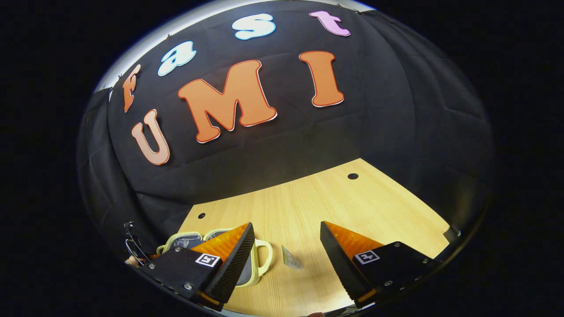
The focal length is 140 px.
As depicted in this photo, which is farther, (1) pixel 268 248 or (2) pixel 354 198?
(2) pixel 354 198

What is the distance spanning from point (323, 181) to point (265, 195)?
0.973 ft

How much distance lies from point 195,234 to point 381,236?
27.12 inches

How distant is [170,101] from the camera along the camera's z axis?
1.297ft

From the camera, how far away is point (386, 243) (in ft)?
0.87

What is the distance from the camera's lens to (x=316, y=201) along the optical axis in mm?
551

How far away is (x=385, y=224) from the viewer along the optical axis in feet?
1.09

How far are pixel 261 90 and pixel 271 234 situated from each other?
1.979 ft

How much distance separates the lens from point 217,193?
694mm

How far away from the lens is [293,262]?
266mm

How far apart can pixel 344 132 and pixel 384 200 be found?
39.1 cm

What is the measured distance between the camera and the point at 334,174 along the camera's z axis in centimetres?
67.9

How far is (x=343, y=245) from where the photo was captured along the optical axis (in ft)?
0.30

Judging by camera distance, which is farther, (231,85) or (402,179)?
(402,179)

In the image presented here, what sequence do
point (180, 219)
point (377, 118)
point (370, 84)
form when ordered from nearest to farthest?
point (370, 84)
point (377, 118)
point (180, 219)

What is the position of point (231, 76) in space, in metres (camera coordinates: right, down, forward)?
(-0.188, -0.361, 0.405)

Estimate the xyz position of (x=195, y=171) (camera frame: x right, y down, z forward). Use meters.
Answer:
(-0.419, 0.045, 0.594)

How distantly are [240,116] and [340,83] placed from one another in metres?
0.45

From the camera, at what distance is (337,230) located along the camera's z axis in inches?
4.64

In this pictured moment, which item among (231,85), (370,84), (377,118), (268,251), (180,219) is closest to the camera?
(268,251)

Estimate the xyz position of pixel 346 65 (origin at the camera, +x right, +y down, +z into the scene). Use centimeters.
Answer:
(28.0, -48.2, 42.7)

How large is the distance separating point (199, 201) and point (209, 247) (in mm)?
780

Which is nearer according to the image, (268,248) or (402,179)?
(268,248)
